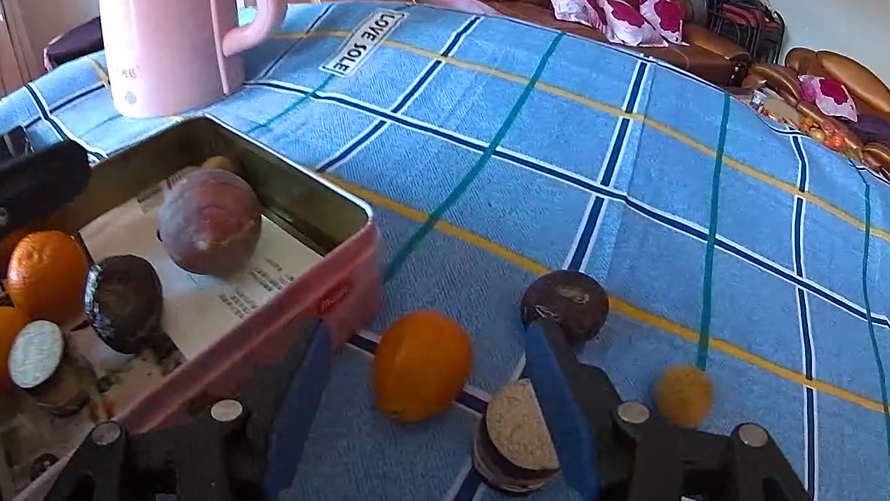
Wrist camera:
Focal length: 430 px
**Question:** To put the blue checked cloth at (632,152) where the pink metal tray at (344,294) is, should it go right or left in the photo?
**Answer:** Left

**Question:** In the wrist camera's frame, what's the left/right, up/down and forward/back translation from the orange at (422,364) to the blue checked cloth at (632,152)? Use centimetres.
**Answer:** Right 14.2 cm / up 9.2 cm / forward 13.1 cm

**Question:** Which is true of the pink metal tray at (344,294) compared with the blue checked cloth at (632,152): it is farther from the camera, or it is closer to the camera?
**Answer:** Closer

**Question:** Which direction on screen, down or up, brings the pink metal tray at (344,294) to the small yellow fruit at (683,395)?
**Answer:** Down

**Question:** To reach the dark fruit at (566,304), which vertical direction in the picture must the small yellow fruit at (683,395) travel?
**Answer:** Up

